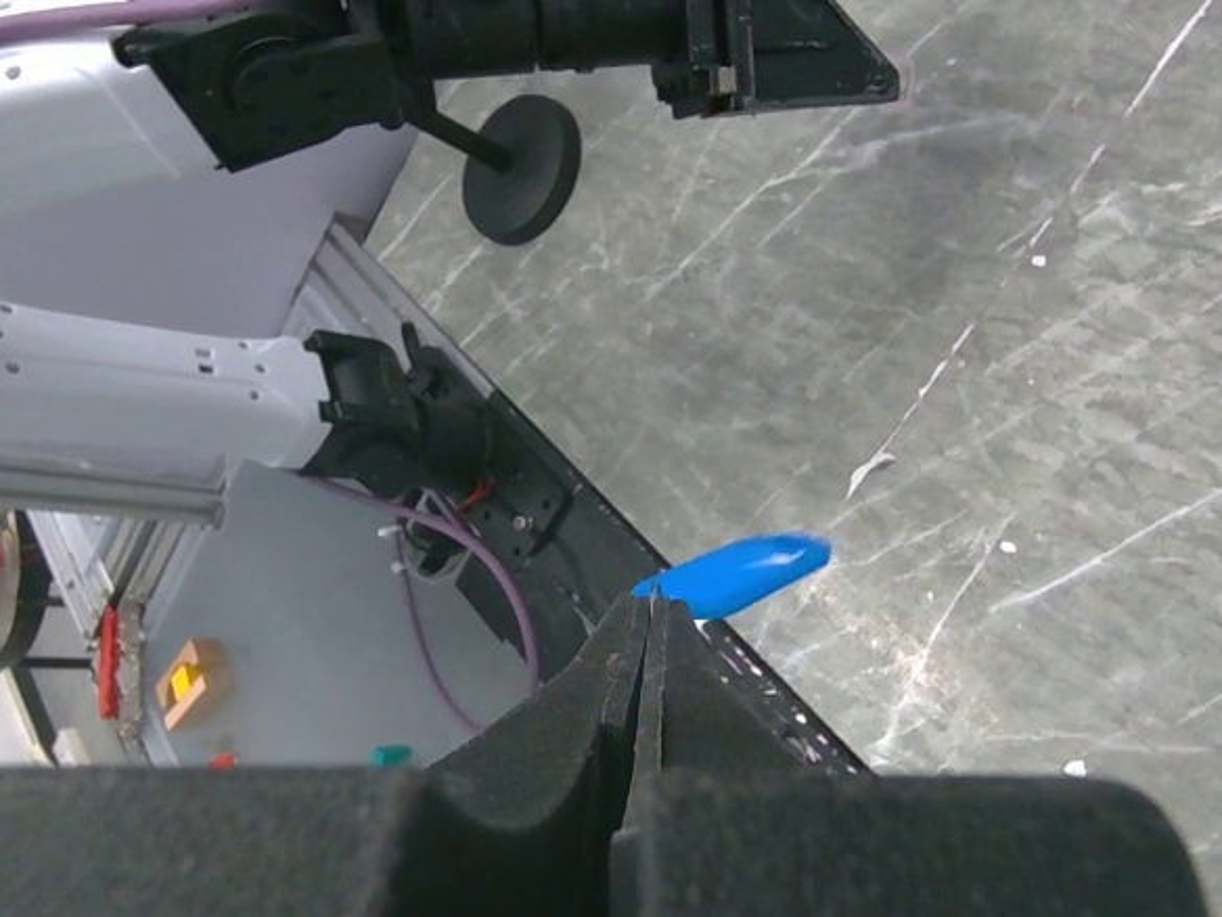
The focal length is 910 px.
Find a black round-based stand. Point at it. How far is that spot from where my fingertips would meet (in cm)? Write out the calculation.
Where the fingertips would meet: at (650, 612), depth ~ 14.9 cm
Black round-based stand: at (517, 193), depth ~ 65.3 cm
Ahead = object depth - fingertip depth = 65.3 - 14.9 = 50.4 cm
Right of the fingertips ~ -11.5 cm
Down from the fingertips ~ -23.8 cm
Distance = sqrt(ahead**2 + right**2 + down**2) = sqrt(50.4**2 + (-11.5)**2 + (-23.8)**2) = 56.9 cm
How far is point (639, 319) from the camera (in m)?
0.594
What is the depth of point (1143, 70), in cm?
43.1
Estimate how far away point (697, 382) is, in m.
0.562
